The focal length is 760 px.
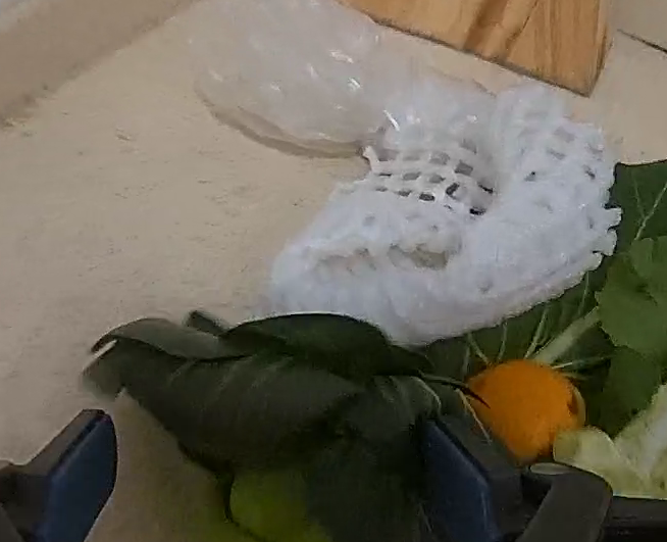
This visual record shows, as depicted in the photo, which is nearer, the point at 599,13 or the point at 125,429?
the point at 125,429

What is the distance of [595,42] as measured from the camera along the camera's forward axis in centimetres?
32.5

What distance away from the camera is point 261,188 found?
0.887 feet

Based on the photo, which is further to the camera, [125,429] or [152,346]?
[125,429]

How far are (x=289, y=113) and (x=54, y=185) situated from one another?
0.088 m

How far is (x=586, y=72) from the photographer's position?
1.097 feet

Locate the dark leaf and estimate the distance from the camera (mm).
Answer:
[263,391], 141 mm

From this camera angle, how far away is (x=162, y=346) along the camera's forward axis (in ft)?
0.494

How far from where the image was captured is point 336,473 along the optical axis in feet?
0.465

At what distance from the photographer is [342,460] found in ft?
0.464

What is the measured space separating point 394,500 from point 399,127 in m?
0.146

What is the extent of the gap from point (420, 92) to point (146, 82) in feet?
0.403

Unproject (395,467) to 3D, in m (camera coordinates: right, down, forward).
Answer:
(0.012, 0.038, 0.142)

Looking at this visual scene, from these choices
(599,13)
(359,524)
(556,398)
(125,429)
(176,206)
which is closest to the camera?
(359,524)

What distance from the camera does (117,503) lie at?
178mm

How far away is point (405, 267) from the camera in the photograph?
0.173 meters

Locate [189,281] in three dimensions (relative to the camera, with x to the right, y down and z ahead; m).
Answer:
(-0.045, 0.003, 0.235)

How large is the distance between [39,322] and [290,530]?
0.371 feet
